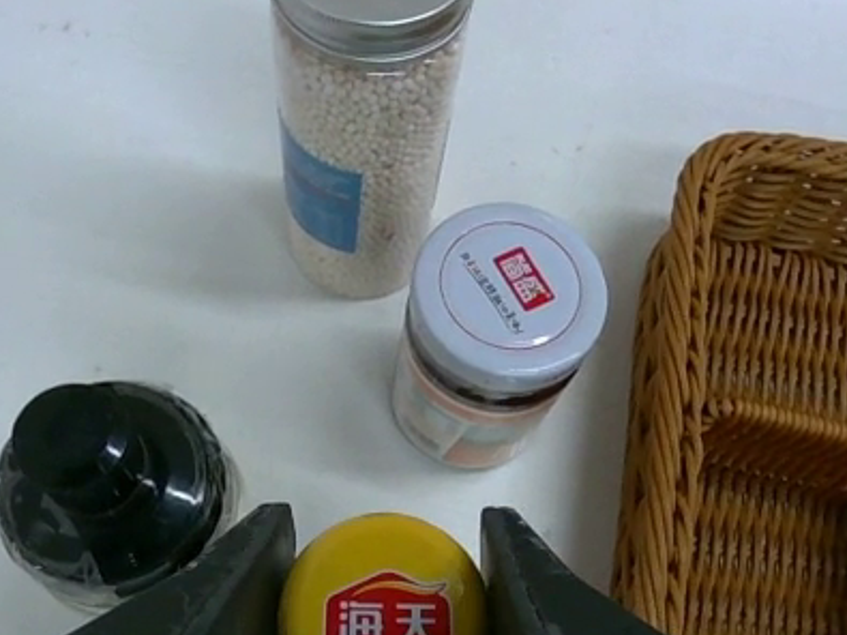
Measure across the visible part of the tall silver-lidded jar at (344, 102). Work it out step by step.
Physical size ≈ 5.5 cm
Opposite edges: (277, 102), (451, 102)
Apparent size = 451 - 277 = 174 px
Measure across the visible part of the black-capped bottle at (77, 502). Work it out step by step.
Physical size ≈ 5.7 cm
Opposite edges: (6, 550), (203, 419)
Apparent size = sqrt((203 - 6)^2 + (550 - 419)^2) = 237 px
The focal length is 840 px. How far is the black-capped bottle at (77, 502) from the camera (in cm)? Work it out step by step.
Distance from the camera = focal length * physical size / apparent size = 840 * 5.7 / 237 = 20.2 cm
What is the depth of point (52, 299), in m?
0.345
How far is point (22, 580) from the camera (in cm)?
30.6
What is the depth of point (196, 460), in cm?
21.4
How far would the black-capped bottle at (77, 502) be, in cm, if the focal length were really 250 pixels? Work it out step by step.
Distance from the camera = focal length * physical size / apparent size = 250 * 5.7 / 237 = 6.0 cm
